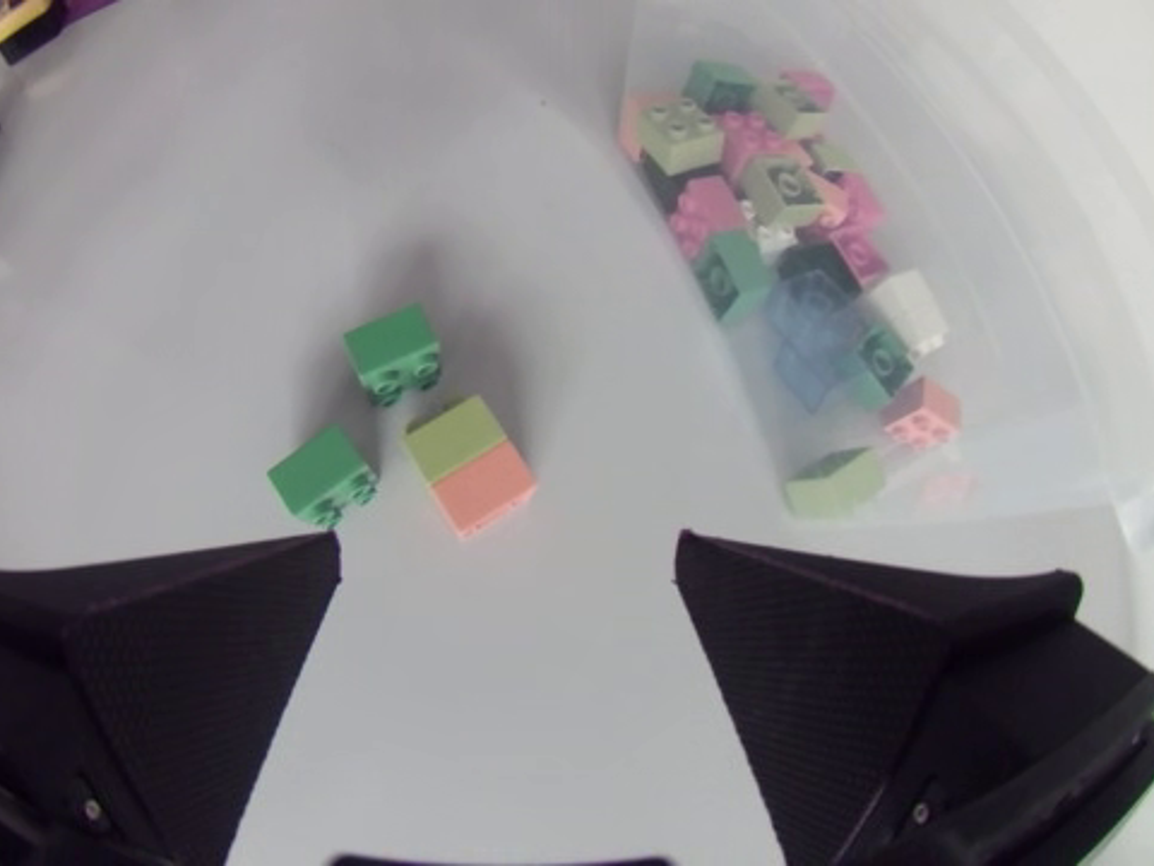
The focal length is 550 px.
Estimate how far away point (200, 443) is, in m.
0.204
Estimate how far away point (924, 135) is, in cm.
8.6
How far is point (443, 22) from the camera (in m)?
0.305
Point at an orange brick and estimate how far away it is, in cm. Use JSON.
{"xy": [491, 484], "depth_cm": 17.9}
